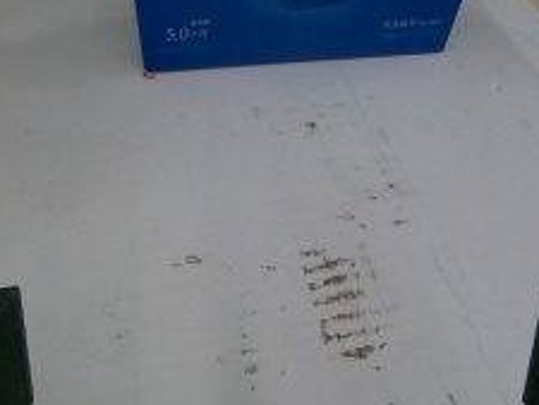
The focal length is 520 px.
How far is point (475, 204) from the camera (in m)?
0.322
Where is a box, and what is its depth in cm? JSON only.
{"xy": [298, 25], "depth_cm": 39.0}
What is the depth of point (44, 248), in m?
0.301
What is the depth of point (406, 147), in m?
0.354
